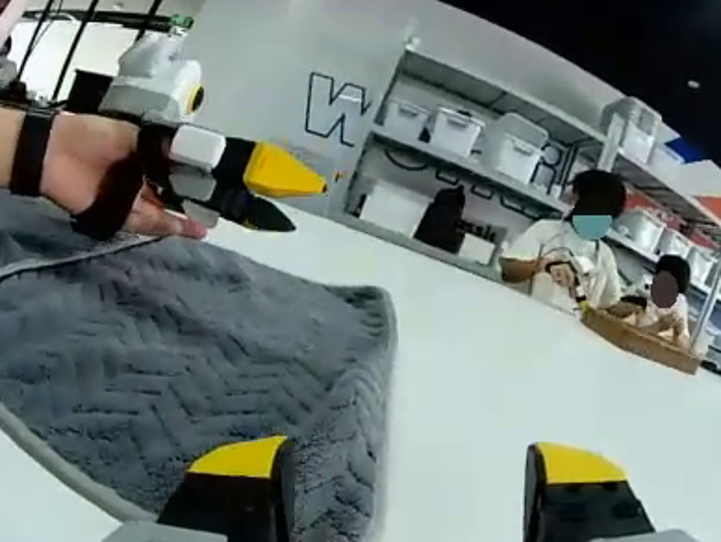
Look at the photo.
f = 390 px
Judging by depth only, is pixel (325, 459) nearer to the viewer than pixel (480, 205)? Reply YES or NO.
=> YES
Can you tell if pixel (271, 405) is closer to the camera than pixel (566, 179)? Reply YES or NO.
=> YES
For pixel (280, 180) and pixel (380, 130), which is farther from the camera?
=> pixel (380, 130)
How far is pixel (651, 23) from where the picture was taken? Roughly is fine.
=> about 1.7 meters
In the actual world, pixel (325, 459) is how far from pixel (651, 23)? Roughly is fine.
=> about 3.0 meters
